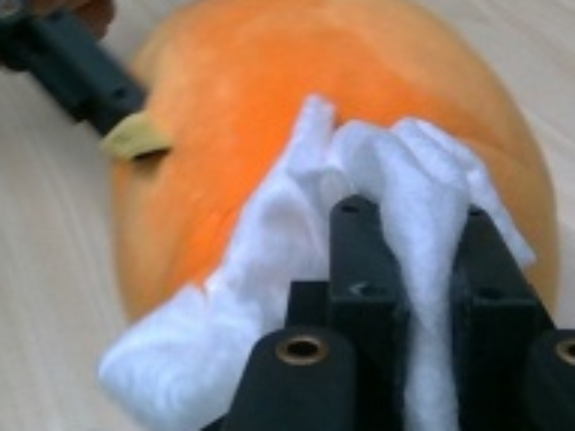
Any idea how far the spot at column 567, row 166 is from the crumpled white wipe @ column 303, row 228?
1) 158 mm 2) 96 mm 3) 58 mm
1
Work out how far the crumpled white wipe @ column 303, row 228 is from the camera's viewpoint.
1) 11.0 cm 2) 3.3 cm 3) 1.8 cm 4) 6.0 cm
1
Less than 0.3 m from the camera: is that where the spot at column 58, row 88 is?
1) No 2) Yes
2
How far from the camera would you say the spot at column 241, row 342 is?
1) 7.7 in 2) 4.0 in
2
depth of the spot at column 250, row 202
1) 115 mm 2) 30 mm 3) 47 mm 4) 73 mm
1
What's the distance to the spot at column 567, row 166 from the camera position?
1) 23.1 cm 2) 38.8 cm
1
